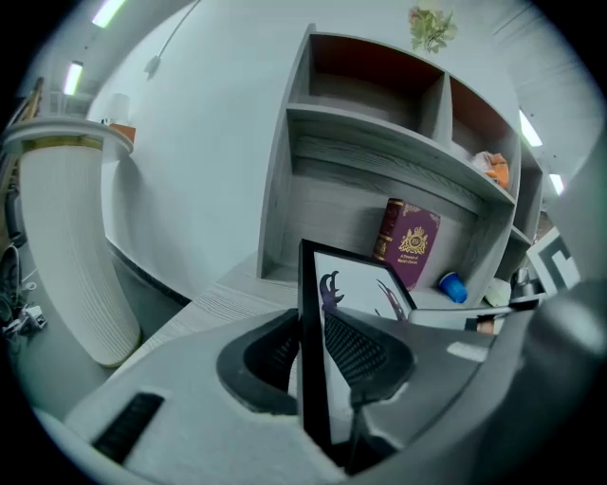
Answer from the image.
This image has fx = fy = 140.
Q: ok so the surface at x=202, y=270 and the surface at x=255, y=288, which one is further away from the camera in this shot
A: the surface at x=202, y=270
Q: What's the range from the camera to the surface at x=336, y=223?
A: approx. 36.6cm
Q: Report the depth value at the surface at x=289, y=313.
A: approx. 10.1cm
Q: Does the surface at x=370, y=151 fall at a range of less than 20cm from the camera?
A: no
